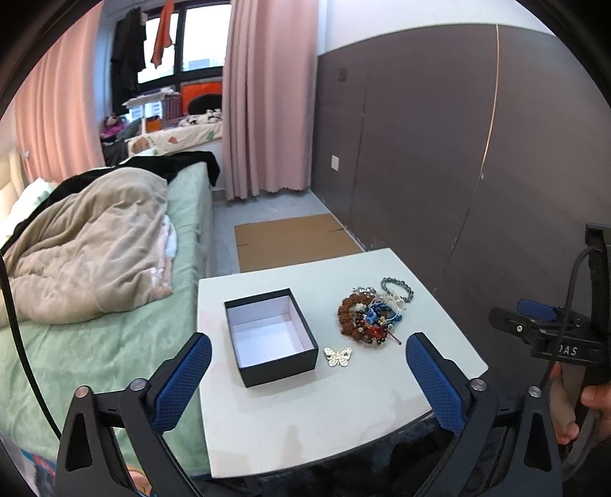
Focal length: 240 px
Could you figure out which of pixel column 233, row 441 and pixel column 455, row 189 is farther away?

pixel column 455, row 189

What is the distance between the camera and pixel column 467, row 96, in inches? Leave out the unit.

18.2

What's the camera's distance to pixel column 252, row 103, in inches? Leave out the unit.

50.1

